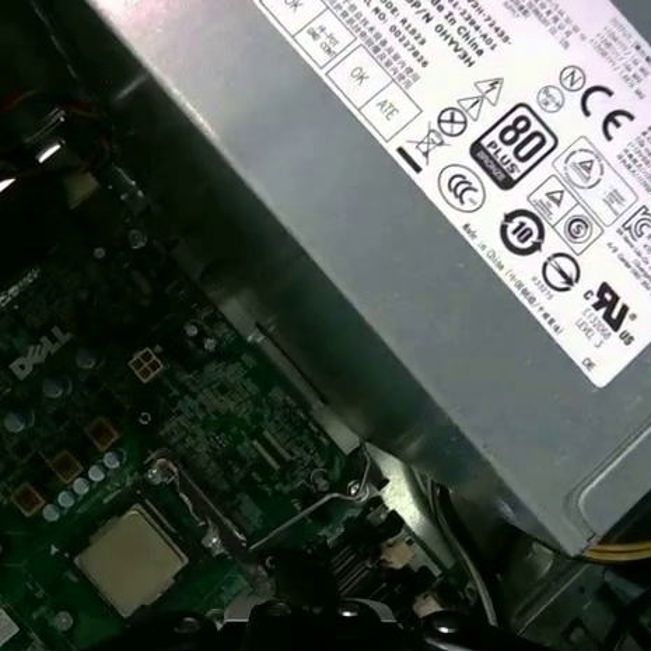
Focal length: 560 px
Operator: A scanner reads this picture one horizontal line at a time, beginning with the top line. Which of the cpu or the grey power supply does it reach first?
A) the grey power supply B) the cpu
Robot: A)
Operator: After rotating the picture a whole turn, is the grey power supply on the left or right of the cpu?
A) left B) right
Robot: B)
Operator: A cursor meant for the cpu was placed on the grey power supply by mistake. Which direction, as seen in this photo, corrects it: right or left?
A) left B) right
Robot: A)
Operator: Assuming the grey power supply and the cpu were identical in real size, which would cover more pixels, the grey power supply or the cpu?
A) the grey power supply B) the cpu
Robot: A)
